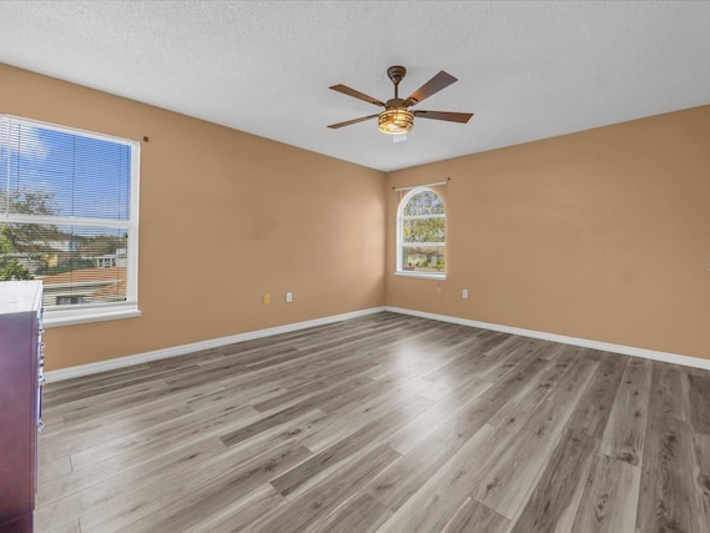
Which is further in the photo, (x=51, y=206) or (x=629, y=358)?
(x=629, y=358)

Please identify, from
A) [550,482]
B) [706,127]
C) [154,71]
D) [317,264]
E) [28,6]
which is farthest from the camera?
[317,264]

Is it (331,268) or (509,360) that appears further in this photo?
(331,268)

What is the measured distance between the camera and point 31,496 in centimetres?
94

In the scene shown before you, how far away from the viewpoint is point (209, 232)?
362 centimetres

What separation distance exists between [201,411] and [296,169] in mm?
3202

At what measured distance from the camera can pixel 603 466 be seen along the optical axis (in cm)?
171

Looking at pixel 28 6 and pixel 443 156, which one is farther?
pixel 443 156

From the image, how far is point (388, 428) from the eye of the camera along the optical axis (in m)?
2.05

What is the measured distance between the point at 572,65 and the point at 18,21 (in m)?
3.80

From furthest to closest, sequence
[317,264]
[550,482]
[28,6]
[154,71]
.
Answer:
[317,264]
[154,71]
[28,6]
[550,482]

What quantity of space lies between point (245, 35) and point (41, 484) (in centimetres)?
276

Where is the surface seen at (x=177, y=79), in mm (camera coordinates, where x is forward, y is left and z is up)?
(2700, 1484, 1567)

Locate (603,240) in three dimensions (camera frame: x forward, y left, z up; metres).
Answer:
(3.65, -2.80, 0.30)

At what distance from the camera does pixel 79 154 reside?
2882 millimetres

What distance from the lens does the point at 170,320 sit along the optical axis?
3.36 meters

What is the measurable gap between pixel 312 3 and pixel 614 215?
12.1ft

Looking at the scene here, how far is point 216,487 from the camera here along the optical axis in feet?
5.05

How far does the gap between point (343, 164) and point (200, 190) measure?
7.54 feet

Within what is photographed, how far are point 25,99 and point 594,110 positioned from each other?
5068 millimetres

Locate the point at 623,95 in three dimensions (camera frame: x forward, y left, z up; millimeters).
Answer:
(2894, -2400, 1529)

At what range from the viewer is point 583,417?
220 centimetres

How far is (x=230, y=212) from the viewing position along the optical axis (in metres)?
3.78
